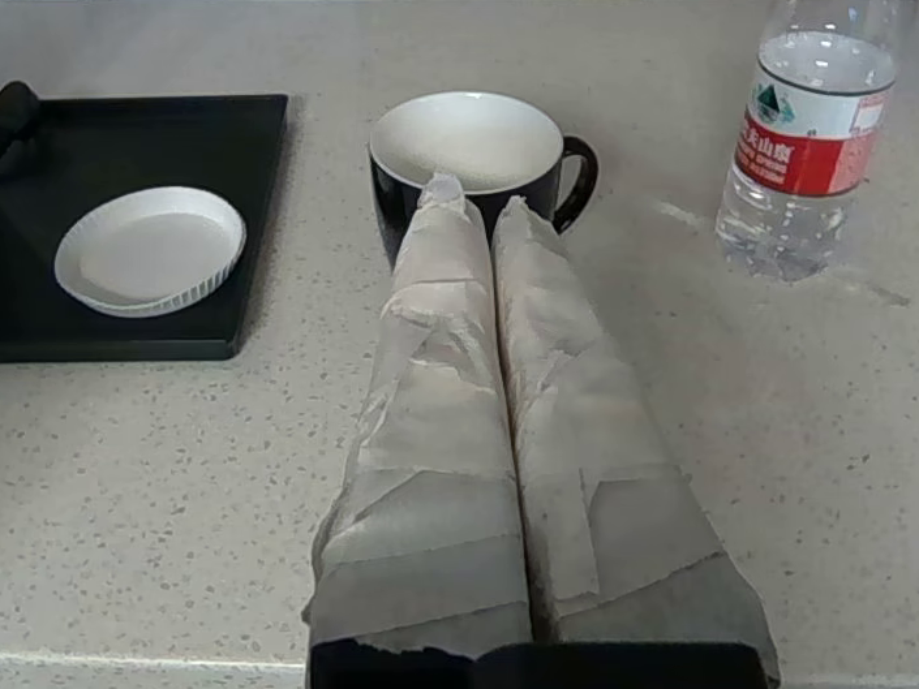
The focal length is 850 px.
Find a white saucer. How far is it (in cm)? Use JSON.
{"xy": [149, 250], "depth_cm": 47.4}
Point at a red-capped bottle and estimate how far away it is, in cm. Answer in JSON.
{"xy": [808, 65], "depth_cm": 38.2}
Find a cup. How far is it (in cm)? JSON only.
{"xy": [479, 153], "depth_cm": 45.3}
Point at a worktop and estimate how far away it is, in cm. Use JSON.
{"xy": [881, 446], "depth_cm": 37.3}
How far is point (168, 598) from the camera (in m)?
0.327
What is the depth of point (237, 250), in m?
0.461
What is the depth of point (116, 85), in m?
0.615
